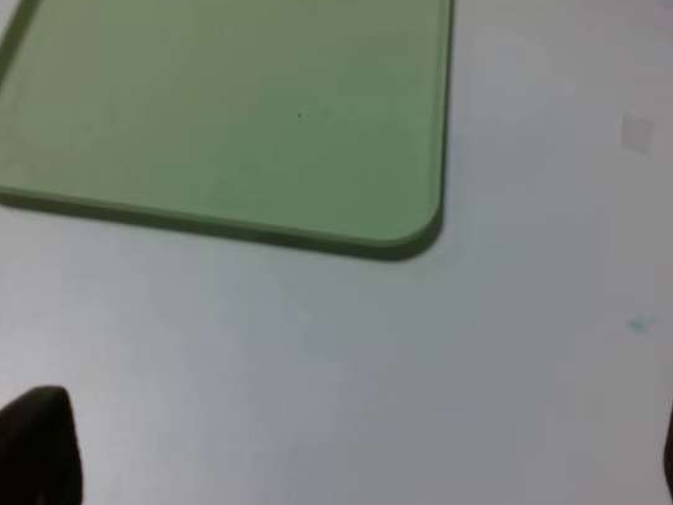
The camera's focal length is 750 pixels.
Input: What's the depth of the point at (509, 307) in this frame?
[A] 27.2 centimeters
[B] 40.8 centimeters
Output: B
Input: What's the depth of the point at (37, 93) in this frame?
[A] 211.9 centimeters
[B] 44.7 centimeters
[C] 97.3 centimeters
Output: B
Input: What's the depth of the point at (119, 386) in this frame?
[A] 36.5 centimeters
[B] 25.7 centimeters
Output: A
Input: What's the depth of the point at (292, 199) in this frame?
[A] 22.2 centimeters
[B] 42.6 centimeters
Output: B
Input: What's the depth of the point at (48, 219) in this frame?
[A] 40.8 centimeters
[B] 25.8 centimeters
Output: A
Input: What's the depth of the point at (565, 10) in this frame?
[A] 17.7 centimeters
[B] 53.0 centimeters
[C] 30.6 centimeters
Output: B
